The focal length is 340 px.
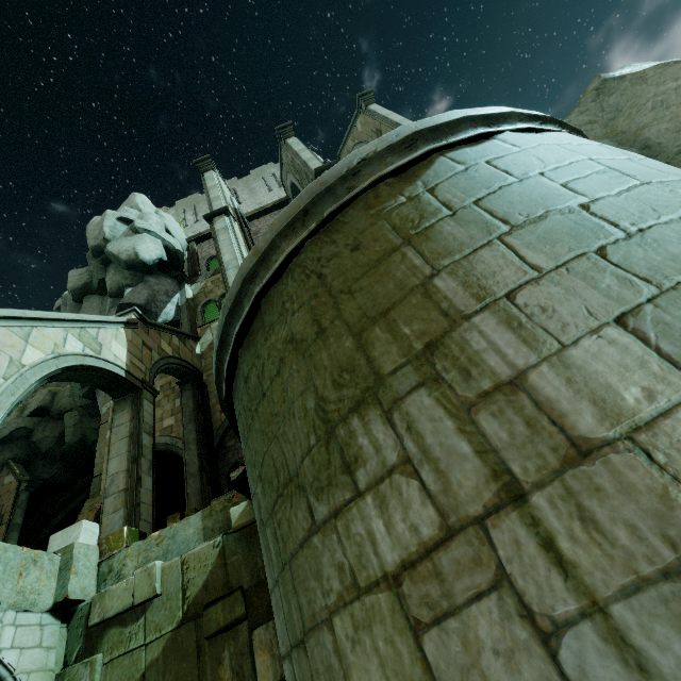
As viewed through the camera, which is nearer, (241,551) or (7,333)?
(241,551)

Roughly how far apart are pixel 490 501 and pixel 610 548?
1.24ft

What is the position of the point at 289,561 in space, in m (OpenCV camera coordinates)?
(-0.31, 1.37, 2.11)

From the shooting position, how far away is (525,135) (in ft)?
9.21

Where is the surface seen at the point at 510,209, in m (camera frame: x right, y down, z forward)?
(1.04, -0.80, 2.08)

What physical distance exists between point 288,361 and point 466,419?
54.5 inches

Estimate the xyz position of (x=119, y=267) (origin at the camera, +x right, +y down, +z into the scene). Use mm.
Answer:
(-11429, -3773, 17625)

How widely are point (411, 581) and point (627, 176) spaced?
8.68ft

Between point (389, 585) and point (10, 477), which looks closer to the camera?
point (389, 585)

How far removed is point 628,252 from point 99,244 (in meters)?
22.1

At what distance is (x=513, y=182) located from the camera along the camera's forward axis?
2.25 metres

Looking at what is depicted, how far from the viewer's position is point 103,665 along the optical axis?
465 cm

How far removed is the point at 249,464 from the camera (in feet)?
10.00

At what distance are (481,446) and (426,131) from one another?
262cm

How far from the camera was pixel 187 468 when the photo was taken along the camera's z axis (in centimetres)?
1112

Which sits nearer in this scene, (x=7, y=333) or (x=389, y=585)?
(x=389, y=585)

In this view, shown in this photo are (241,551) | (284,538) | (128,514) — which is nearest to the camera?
(284,538)

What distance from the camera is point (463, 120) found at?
9.55ft

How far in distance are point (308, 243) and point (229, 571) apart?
4.94 m

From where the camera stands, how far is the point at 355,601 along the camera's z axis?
160cm

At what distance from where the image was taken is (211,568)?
16.8ft

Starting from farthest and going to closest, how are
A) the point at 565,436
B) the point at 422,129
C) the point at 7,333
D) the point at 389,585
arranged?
the point at 7,333 → the point at 422,129 → the point at 389,585 → the point at 565,436

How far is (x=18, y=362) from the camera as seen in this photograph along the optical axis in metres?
6.22
